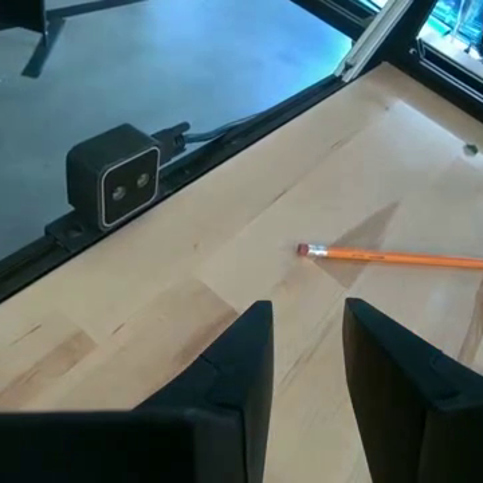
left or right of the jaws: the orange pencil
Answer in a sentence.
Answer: To reach the orange pencil, the hand has to go right.
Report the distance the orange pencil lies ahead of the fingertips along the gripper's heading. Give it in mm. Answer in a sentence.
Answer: The orange pencil lies ahead of the gripper tips, along the gripper axis, by 187 mm.
